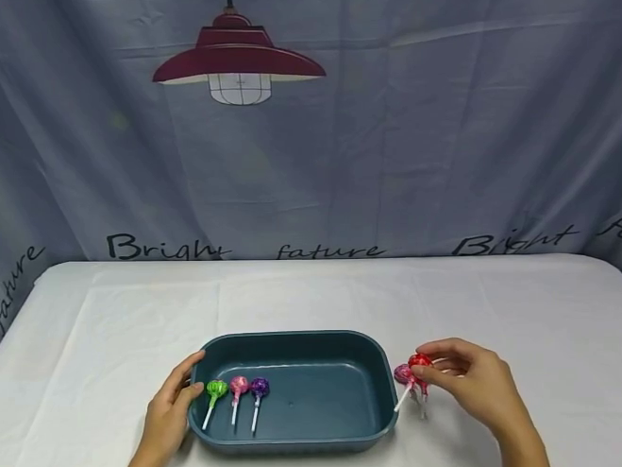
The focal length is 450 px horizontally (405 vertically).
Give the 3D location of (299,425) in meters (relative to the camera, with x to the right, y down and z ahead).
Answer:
(-0.014, 0.267, 0.542)

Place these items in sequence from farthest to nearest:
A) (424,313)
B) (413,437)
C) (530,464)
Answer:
(424,313), (413,437), (530,464)

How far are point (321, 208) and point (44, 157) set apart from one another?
0.424m

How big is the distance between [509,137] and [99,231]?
0.660 metres

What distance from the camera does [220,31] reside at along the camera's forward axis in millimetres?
521

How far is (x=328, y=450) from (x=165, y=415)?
198 millimetres

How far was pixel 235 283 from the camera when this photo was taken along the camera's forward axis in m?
0.754

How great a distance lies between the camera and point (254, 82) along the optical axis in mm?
566

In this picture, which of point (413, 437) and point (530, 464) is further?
point (413, 437)

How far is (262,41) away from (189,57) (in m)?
0.089

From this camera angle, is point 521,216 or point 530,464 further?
point 521,216

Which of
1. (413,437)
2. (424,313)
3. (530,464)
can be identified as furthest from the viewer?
(424,313)

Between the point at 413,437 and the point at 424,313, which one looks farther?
the point at 424,313

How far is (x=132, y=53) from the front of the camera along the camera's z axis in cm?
52.5

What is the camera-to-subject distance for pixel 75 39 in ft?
1.683

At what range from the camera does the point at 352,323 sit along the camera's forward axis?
26.79 inches

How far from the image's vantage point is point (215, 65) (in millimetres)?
548

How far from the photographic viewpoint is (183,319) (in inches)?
26.89

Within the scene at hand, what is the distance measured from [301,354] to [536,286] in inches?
16.35

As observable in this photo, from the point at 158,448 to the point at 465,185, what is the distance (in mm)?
562

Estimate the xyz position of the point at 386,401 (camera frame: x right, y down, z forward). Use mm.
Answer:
(93, 232, 548)

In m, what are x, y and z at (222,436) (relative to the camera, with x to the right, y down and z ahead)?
(-0.108, 0.278, 0.523)

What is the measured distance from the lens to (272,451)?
506mm
